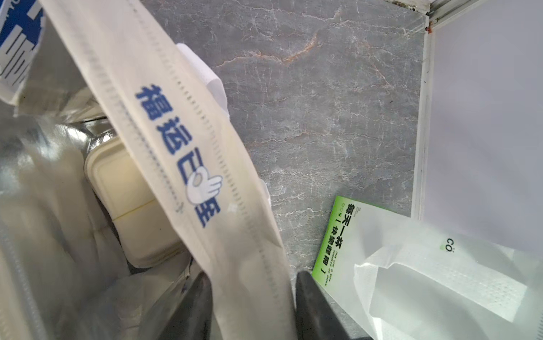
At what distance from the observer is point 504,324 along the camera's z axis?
0.615ft

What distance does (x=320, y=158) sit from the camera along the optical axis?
0.401 meters

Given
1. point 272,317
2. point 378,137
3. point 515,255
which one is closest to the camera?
point 272,317

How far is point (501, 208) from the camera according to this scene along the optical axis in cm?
41.5

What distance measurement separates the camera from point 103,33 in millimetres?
62

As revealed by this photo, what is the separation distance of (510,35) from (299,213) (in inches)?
17.15

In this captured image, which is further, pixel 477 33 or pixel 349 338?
pixel 477 33

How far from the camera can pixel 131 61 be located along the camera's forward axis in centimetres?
6.6

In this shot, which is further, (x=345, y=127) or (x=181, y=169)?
(x=345, y=127)

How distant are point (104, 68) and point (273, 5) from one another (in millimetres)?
389

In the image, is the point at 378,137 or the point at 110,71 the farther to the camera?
the point at 378,137

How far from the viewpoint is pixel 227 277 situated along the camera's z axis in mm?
83

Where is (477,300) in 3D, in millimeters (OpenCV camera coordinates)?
(139, 82, 184)

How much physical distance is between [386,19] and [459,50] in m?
0.154

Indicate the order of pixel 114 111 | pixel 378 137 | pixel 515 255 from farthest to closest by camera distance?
pixel 378 137
pixel 515 255
pixel 114 111

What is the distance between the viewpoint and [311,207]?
398 mm

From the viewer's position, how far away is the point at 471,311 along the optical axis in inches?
8.00

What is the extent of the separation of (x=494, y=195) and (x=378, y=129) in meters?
0.201

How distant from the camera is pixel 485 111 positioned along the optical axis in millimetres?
437

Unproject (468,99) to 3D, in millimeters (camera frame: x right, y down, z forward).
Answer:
(352, -120, 457)

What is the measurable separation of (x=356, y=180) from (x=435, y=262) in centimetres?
22.3

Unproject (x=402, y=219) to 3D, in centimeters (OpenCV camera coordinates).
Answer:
(13.8, 4.8, 27.5)

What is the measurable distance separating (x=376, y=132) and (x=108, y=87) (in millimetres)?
437
